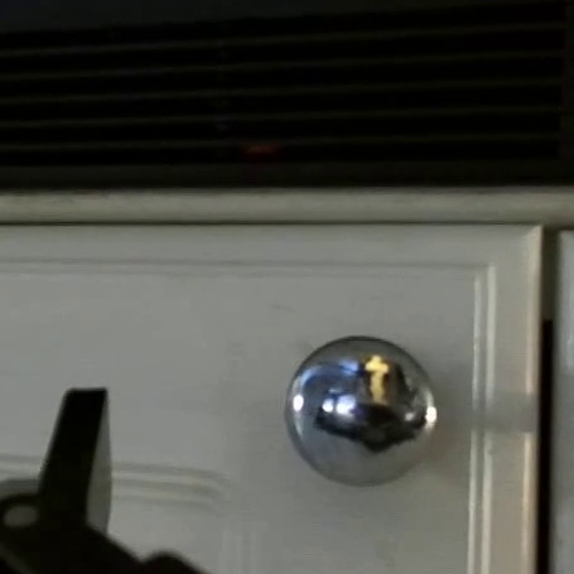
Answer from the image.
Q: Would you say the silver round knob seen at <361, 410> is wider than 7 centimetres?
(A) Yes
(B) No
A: B
